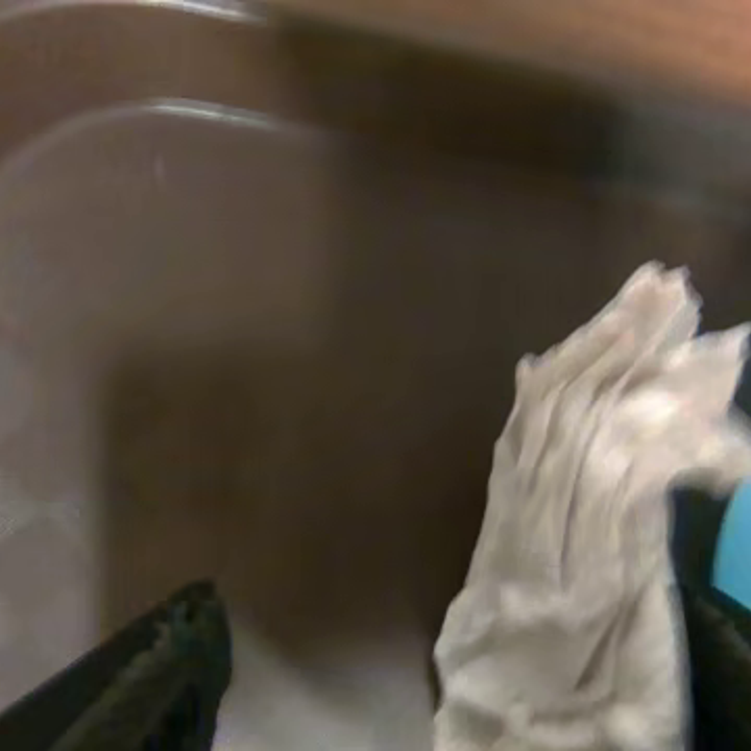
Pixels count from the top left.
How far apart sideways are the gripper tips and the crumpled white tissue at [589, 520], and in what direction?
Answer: Should be 1.8 cm right.
